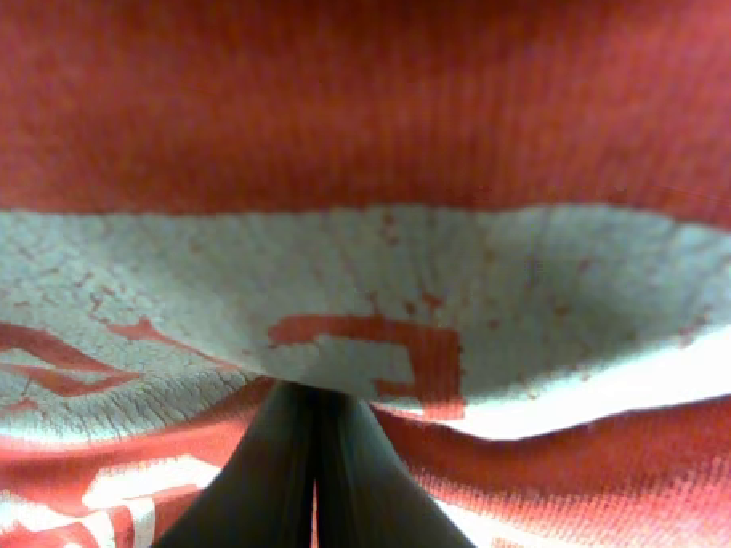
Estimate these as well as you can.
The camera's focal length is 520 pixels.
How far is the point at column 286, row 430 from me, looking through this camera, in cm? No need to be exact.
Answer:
7 centimeters.
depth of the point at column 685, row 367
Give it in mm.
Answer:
80 millimeters.
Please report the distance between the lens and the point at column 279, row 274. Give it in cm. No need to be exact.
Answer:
8 centimeters.
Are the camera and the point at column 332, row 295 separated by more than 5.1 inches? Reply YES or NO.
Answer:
NO.
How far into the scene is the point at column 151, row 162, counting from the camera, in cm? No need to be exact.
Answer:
6 centimeters.
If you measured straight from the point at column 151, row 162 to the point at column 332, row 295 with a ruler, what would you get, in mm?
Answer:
31 millimeters.
